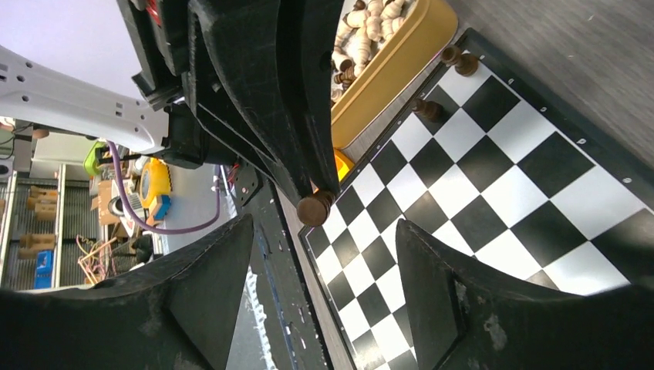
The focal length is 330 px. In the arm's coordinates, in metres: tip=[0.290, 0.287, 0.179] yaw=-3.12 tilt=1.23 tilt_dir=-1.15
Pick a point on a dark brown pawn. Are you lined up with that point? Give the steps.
Dark brown pawn: pixel (314, 206)
Spot straight below the gripper: (470, 231)
Gap right in the image ~ -0.008 m
Gap up in the image ~ 0.008 m
Image right, in the arm's axes = (cos(yaw), sin(yaw)) = (cos(-3.12), sin(-3.12)) = (-1.000, -0.022)
Image up, in the arm's axes = (-sin(yaw), cos(yaw)) = (0.022, -1.000)
Move = gap right * image right + gap up * image up = -0.008 * (-1.000, -0.022) + 0.008 * (0.022, -1.000) = (0.008, -0.008) m
Goal = tip + move = (0.290, 0.287) + (0.008, -0.008) = (0.298, 0.279) m
Length of the move = sqrt(0.008**2 + (-0.008)**2) = 0.011 m
Lined up (within 0.02 m)? 0.011 < 0.02, so yes
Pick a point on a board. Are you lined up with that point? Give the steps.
Board: pixel (525, 189)
Spot straight below the gripper: (470, 231)
Gap right in the image ~ 0.041 m
Gap up in the image ~ 0.027 m
Image right, in the arm's axes = (cos(yaw), sin(yaw)) = (cos(-3.12), sin(-3.12)) = (-1.000, -0.022)
Image up, in the arm's axes = (-sin(yaw), cos(yaw)) = (0.022, -1.000)
Move = gap right * image right + gap up * image up = 0.041 * (-1.000, -0.022) + 0.027 * (0.022, -1.000) = (-0.040, -0.028) m
Goal = tip + move = (0.290, 0.287) + (-0.040, -0.028) = (0.250, 0.259) m
Length of the move = sqrt((-0.040)**2 + (-0.028)**2) = 0.049 m
Lined up (within 0.02 m)? 0.049 >= 0.02, so no
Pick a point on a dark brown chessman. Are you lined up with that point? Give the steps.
Dark brown chessman: pixel (464, 62)
Spot straight below the gripper: (470, 231)
Gap right in the image ~ 0.013 m
Gap up in the image ~ 0.125 m
Image right, in the arm's axes = (cos(yaw), sin(yaw)) = (cos(-3.12), sin(-3.12)) = (-1.000, -0.022)
Image up, in the arm's axes = (-sin(yaw), cos(yaw)) = (0.022, -1.000)
Move = gap right * image right + gap up * image up = 0.013 * (-1.000, -0.022) + 0.125 * (0.022, -1.000) = (-0.010, -0.125) m
Goal = tip + move = (0.290, 0.287) + (-0.010, -0.125) = (0.280, 0.162) m
Length of the move = sqrt((-0.010)**2 + (-0.125)**2) = 0.125 m
Lined up (within 0.02 m)? 0.125 >= 0.02, so no
